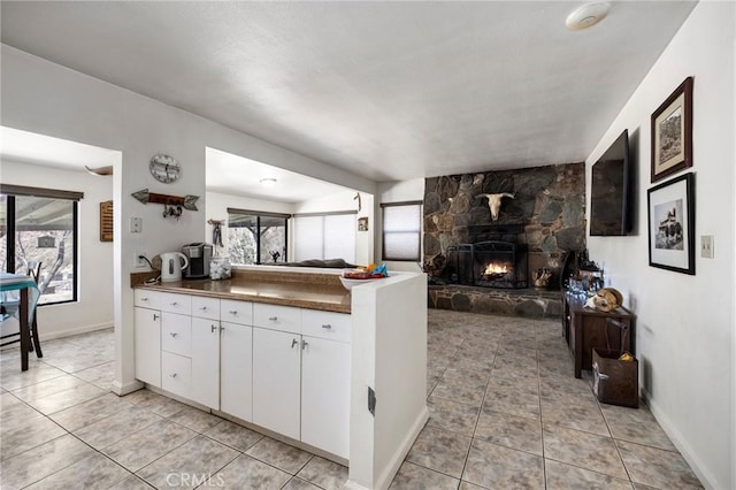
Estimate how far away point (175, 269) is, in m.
2.641
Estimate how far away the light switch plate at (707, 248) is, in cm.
149.7
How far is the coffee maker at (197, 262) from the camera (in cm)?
278.9
